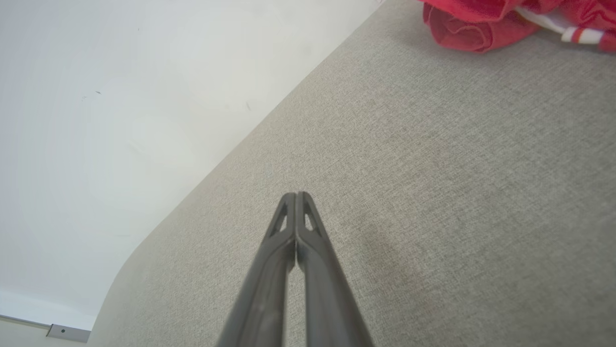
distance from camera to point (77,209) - 645 millimetres
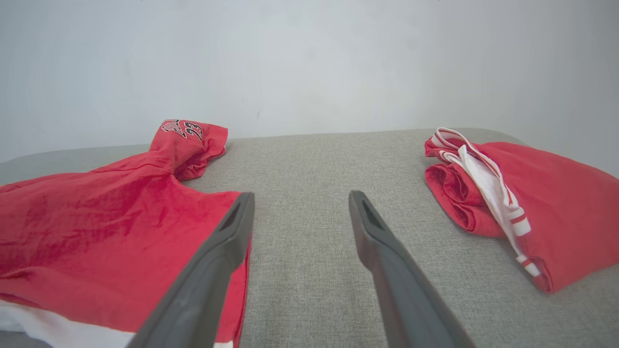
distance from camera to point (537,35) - 462 millimetres
